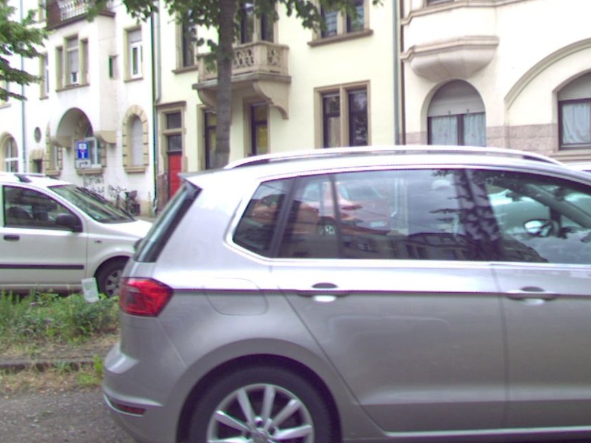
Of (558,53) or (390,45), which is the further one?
(390,45)

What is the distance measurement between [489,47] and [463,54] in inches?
25.3

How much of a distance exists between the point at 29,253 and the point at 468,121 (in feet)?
39.0

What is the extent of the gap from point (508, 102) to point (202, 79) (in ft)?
35.9

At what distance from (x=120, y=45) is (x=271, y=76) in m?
10.6

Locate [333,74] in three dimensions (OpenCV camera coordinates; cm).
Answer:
(113, -422, 2021)

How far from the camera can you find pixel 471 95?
1684 cm

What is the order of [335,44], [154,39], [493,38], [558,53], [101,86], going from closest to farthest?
[558,53] < [493,38] < [335,44] < [154,39] < [101,86]

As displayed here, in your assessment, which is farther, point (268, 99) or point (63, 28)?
point (63, 28)

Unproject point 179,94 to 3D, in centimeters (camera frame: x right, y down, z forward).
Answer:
(-420, -458, 2609)

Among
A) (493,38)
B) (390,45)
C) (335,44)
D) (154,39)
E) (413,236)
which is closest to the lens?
(413,236)

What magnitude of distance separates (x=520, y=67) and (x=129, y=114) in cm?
1779

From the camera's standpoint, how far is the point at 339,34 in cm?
1991

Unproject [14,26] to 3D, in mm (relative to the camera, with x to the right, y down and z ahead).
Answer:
(-5343, -3679, 13823)

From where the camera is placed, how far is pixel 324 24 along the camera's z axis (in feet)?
22.5

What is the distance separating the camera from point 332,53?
20.2 m

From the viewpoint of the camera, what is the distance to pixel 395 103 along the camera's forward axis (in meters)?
18.4

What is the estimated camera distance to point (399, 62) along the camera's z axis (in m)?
18.3

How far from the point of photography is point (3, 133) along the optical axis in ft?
126

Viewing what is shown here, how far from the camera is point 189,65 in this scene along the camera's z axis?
26.3 m

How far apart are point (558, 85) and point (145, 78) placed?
17461mm

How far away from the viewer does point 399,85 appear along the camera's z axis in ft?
60.5

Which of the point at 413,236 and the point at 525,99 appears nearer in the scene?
the point at 413,236
